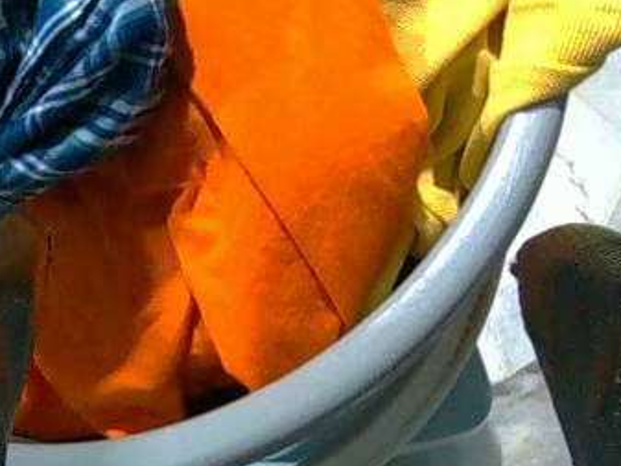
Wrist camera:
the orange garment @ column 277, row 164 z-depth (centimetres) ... 21.4
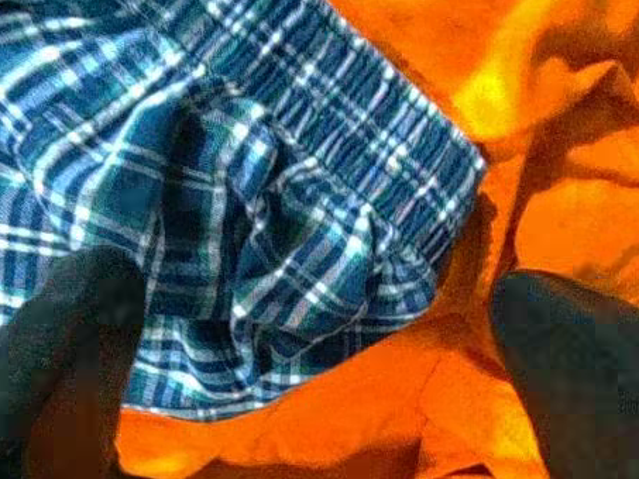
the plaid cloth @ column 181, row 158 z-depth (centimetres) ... 12.6
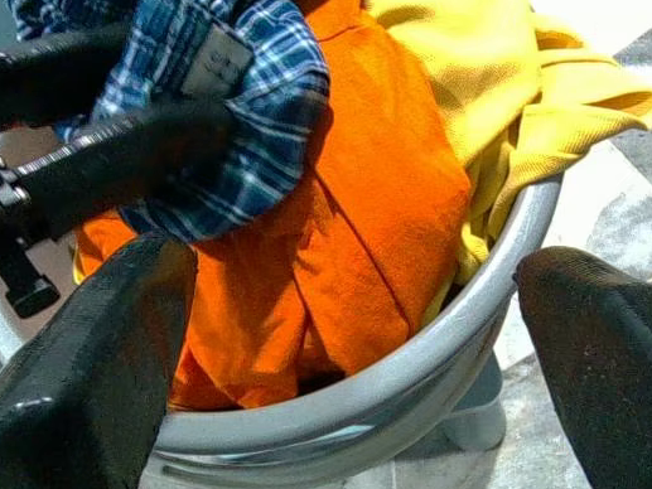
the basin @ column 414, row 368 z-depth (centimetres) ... 19.9
